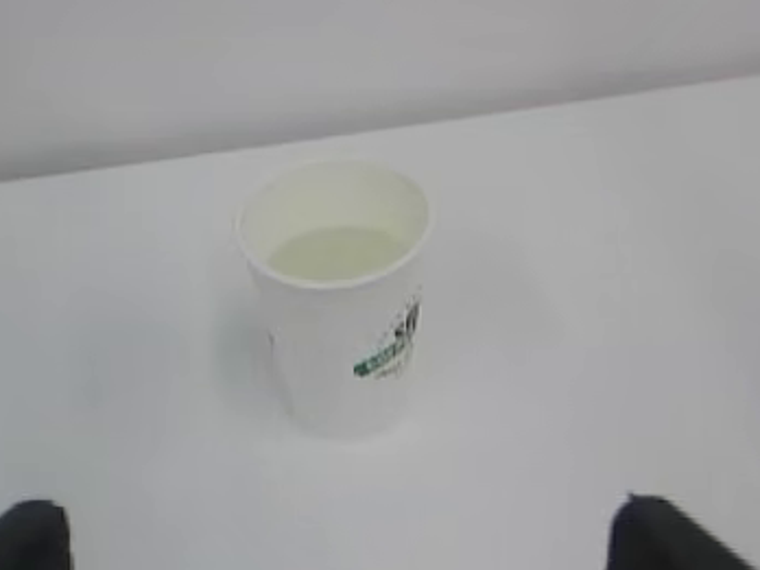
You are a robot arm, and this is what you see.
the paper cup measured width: 7 centimeters
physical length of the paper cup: 13 centimeters
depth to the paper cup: 42 centimeters
